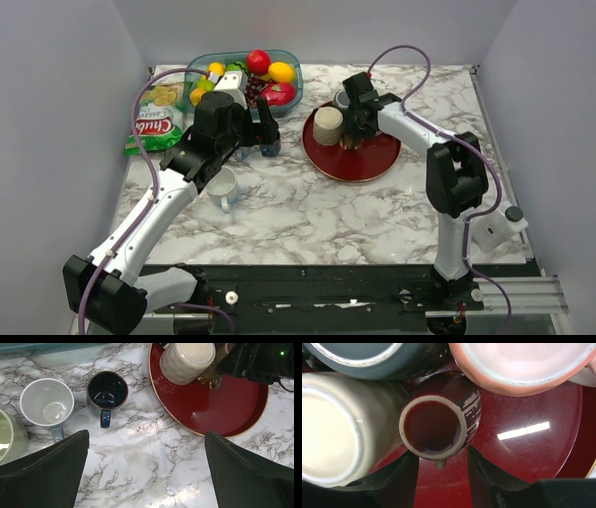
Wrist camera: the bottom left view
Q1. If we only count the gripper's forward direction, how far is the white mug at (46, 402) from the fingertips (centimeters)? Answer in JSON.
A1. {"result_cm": 15.2}

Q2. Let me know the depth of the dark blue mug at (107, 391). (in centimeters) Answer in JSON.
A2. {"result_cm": 38.4}

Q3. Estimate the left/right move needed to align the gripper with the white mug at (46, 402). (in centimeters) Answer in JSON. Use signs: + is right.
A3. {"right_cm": -17.7}

